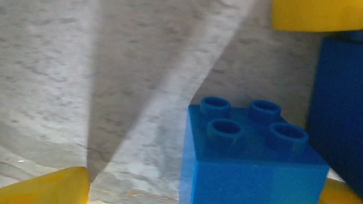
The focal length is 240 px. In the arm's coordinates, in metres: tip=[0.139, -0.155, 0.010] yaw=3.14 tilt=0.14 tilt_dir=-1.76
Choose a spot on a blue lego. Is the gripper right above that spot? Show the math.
Blue lego: pixel (248, 178)
Spot straight below the gripper: (174, 178)
Gap right in the picture ≈ 0.017 m
Gap up in the picture ≈ 0.023 m
Picture right, in the arm's axes = (cos(yaw), sin(yaw)) = (cos(3.14), sin(3.14)) = (-1.000, 0.002)
Picture up, in the arm's axes = (-sin(yaw), cos(yaw)) = (-0.002, -1.000)
Move = gap right * picture right + gap up * picture up = 0.017 * (-1.000, 0.002) + 0.023 * (-0.002, -1.000) = (-0.017, -0.023) m
Target = tip + move = (0.139, -0.155) + (-0.017, -0.023) = (0.122, -0.178) m
Distance to move = sqrt((-0.017)^2 + (-0.023)^2) = 0.029 m
Lined up (within 0.02 m)? 0.029 >= 0.02, so no
